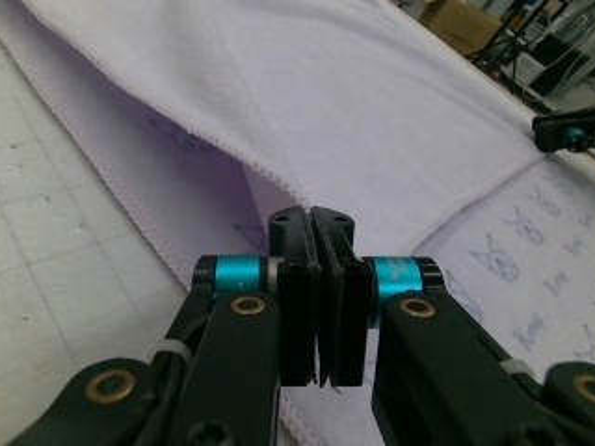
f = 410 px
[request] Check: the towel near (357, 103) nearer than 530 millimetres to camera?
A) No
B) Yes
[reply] B
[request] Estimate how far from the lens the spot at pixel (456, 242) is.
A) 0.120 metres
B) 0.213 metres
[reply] B
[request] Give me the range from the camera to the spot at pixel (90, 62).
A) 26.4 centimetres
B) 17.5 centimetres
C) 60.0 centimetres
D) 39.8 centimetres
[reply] B
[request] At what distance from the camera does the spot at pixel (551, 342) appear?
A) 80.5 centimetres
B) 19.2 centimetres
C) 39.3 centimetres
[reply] B
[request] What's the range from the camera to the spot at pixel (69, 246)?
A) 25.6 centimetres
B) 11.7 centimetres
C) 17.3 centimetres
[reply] B
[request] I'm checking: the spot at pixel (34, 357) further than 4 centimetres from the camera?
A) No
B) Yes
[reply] B
